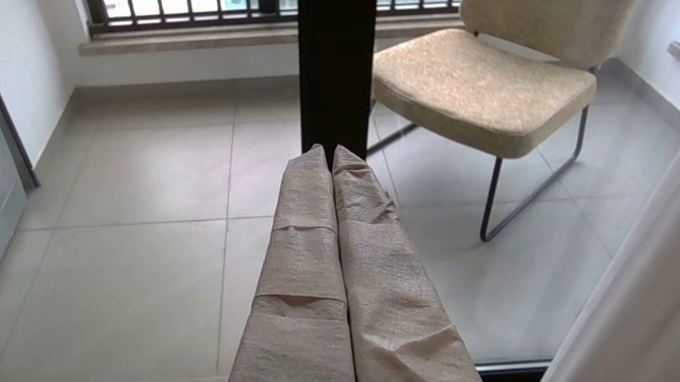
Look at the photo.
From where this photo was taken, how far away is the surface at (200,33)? 82in.
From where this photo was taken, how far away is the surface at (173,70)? 84in.
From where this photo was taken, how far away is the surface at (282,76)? 86in.
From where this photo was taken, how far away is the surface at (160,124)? 79in.
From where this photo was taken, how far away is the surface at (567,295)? 59in.
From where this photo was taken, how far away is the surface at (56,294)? 57in.
